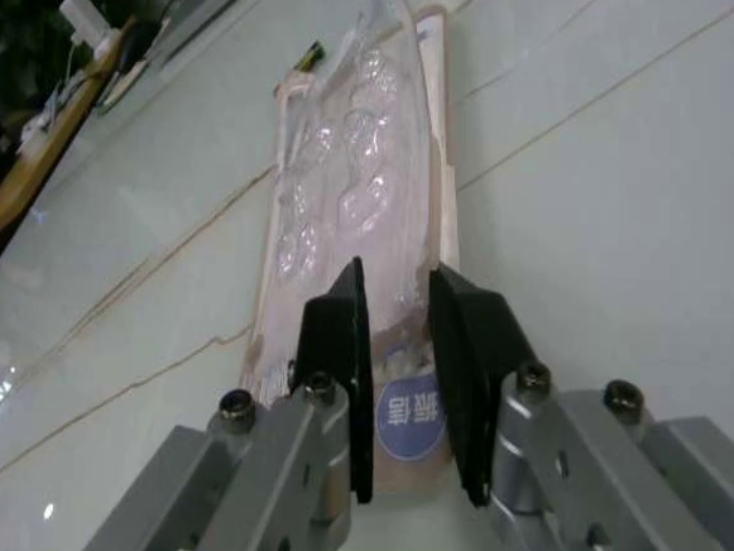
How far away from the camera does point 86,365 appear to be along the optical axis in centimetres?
29.5

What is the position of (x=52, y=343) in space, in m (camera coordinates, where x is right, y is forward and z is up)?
(-0.289, 0.358, -0.046)

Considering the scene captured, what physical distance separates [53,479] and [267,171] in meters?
0.20

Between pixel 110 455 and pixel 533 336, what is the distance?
0.757ft

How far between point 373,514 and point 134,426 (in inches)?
6.55

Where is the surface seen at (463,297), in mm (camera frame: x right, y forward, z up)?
(26, 111, -5)

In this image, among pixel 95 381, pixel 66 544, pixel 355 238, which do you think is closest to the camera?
pixel 355 238

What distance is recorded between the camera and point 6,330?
0.46 m

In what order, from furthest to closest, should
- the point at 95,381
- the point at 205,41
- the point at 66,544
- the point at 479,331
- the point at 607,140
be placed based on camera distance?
the point at 205,41
the point at 95,381
the point at 66,544
the point at 607,140
the point at 479,331

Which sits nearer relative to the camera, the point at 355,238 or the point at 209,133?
the point at 355,238

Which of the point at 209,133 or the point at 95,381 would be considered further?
the point at 209,133

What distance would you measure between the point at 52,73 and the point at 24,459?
254.6 centimetres

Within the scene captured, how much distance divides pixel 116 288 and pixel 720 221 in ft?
1.22

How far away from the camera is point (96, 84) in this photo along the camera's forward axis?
4.447ft

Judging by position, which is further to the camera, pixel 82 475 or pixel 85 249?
pixel 85 249

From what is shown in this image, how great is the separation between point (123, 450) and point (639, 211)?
25.4 cm

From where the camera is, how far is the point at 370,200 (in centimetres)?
17.2

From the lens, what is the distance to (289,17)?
1.260 feet

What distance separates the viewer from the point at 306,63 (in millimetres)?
291

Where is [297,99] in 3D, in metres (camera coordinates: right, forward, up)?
(-0.042, 0.244, 0.079)

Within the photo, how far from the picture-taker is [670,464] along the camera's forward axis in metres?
0.07

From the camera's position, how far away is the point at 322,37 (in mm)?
317

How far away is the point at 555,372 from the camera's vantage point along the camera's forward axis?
0.12 m
